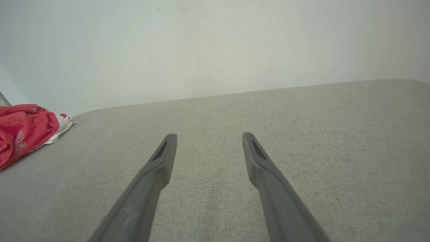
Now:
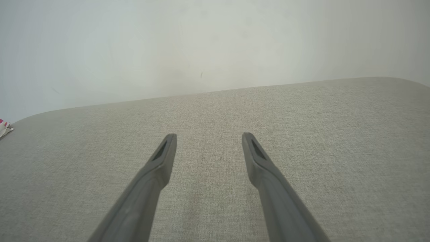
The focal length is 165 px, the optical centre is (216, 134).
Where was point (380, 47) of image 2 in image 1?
[397, 51]
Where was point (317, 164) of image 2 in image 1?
[331, 145]
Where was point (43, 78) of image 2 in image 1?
[91, 82]
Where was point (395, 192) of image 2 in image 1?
[391, 164]
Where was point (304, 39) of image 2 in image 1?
[324, 45]
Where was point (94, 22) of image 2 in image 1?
[139, 35]
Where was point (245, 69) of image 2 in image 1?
[268, 72]
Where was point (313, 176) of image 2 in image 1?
[328, 153]
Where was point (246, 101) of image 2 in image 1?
[272, 100]
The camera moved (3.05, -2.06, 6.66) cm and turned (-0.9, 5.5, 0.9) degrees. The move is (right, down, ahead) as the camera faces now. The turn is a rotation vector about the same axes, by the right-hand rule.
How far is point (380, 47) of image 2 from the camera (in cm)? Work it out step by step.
Match in image 1: (397, 51)
Lens distortion: too large to triangulate
Depth ≈ 42.3 cm
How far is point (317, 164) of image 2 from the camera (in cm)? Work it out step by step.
Match in image 1: (331, 145)
Lens distortion: small
Corrected for the turn = (331, 145) rotated by (0.9, -5.5, -0.9) degrees = (309, 140)
Parallax in y = 140 - 164 = -24 px
Pixels from centre = 140 - 134 = 6 px
Depth = (focal length * move down - pixels from centre * move ahead) / parallax = (165 * (-2.06) - 6 * 6.66) / (-24) = (-339.9 - 39.96) / (-24) = -379.86 / (-24) = 15.8 cm
